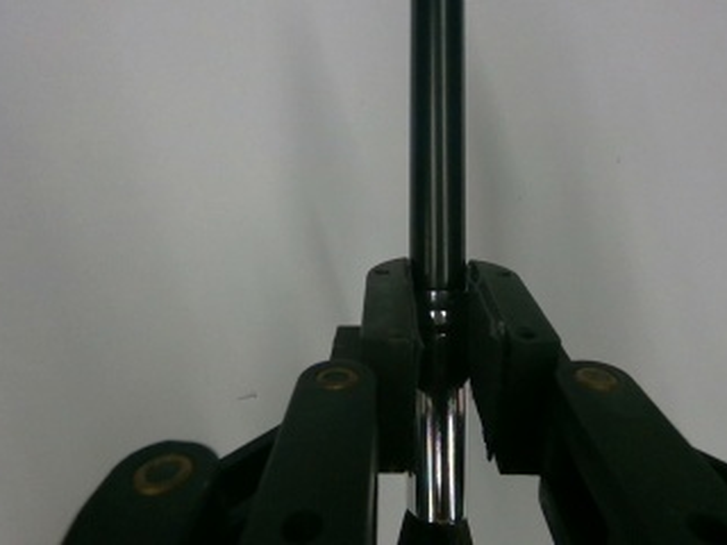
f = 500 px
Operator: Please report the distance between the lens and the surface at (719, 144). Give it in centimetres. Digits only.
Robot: 17.1
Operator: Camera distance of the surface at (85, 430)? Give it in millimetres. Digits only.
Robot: 165
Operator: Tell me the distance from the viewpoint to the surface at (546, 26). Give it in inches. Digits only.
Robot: 6.7
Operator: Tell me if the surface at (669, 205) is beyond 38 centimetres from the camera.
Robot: no
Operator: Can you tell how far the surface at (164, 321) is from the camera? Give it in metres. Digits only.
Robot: 0.166
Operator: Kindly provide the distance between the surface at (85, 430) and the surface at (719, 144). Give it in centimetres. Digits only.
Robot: 24.0
